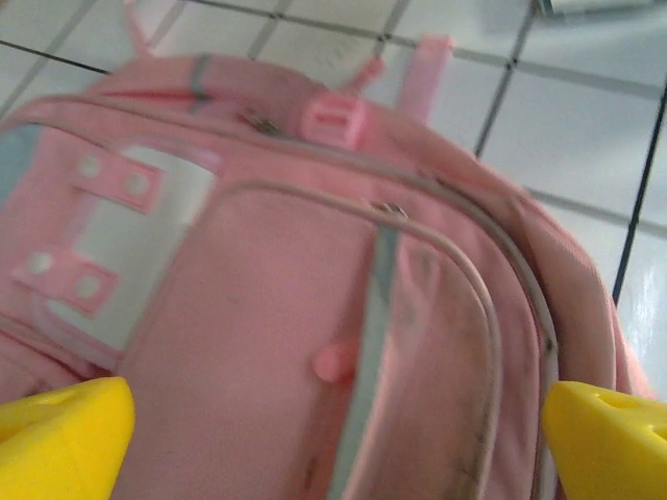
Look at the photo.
| the soft pink backpack at (x=337, y=313) along-axis distance ahead of gripper | 2.7 inches |
